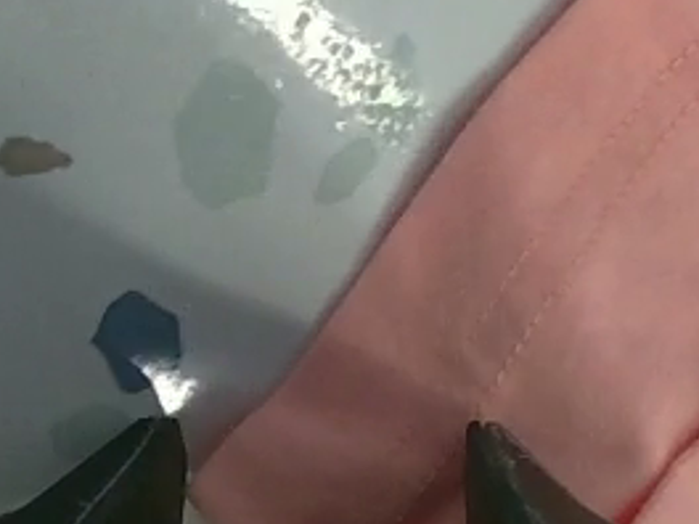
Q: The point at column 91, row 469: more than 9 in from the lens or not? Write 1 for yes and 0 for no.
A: 0
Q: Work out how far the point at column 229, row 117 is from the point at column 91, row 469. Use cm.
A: 4.9 cm
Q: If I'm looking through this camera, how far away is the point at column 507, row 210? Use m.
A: 0.149 m
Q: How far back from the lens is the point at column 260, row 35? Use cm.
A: 13.6 cm
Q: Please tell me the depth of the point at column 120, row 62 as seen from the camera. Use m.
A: 0.129 m
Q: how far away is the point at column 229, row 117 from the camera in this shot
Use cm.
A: 13.8 cm
